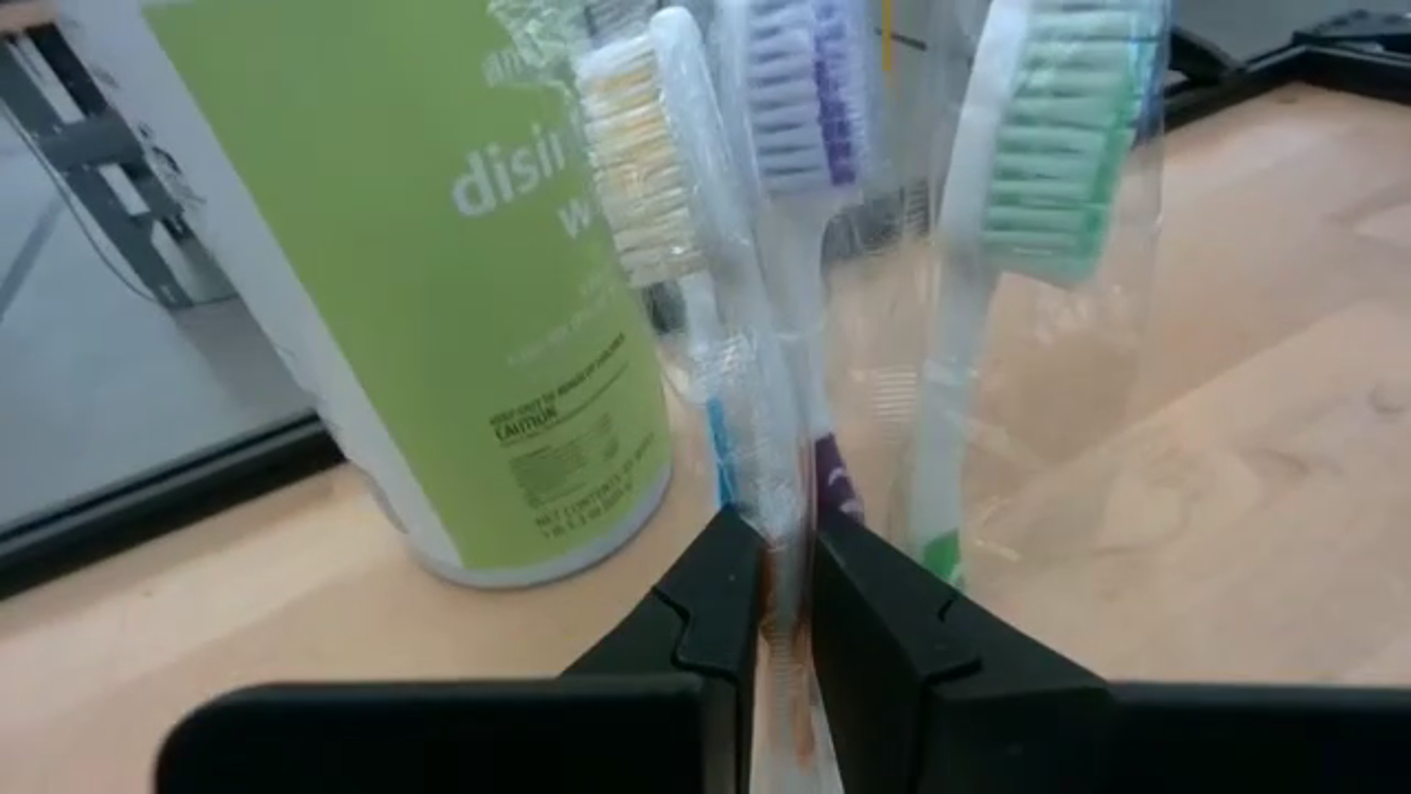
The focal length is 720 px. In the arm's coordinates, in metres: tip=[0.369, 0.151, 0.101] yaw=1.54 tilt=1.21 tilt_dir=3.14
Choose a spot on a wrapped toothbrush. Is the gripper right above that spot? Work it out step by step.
Wrapped toothbrush: pixel (704, 287)
Where the gripper would land: (777, 528)
Error right in the image ≈ -0.008 m
Error up in the image ≈ 0.004 m
Image right, in the arm's axes = (cos(yaw), sin(yaw)) = (cos(1.54), sin(1.54)) = (0.031, 1.000)
Image up, in the arm's axes = (-sin(yaw), cos(yaw)) = (-1.000, 0.031)
Move = error right × image right + error up × image up = -0.008 × (0.031, 1.000) + 0.004 × (-1.000, 0.031) = (-0.004, -0.008) m
New position = tip + move = (0.369, 0.151) + (-0.004, -0.008) = (0.365, 0.143) m
Length of the move = √((-0.004)² + (-0.008)²) = 0.009 m
Lined up (within 0.02 m)? 0.009 < 0.02, so yes
